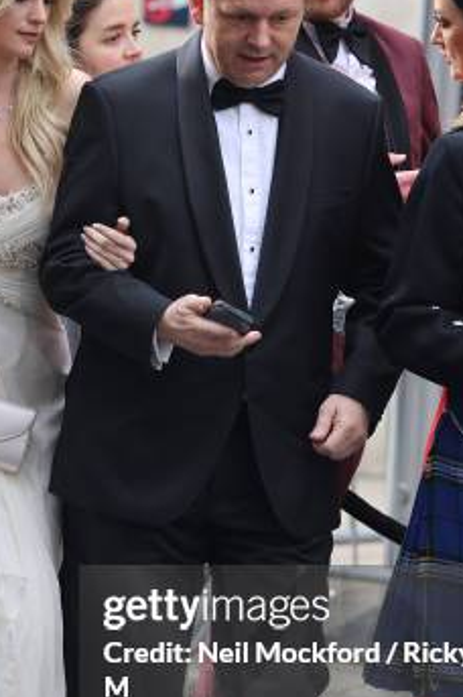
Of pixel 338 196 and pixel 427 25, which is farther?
pixel 427 25

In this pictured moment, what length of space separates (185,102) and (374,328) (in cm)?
55

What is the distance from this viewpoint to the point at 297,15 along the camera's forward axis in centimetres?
1054

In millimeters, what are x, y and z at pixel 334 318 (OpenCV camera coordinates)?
(200, -59, 11512)

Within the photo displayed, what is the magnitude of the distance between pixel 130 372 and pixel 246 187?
394 mm

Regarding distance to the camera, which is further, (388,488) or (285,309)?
(388,488)

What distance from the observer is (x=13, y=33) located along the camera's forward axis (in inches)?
430

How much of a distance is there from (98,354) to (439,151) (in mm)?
748

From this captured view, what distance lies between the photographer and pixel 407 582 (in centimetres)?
1093

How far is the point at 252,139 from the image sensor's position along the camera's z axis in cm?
1070

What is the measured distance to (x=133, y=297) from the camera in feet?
33.9

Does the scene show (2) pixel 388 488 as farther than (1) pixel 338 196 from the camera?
Yes

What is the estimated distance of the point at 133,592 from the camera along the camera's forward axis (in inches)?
423

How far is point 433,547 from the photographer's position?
35.4 feet

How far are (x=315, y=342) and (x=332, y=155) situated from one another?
342 mm

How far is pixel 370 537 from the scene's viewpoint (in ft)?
59.3

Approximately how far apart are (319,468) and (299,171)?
1.82ft

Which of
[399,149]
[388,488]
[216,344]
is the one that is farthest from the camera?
[388,488]

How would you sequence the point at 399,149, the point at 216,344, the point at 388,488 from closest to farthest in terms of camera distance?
the point at 216,344 → the point at 399,149 → the point at 388,488

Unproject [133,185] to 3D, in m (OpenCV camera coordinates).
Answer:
(-0.18, -0.29, 10.58)

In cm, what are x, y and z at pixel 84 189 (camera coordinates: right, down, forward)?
(-26, -28, 1060)

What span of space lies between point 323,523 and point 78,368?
1.75ft

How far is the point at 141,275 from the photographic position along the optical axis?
10.6 m
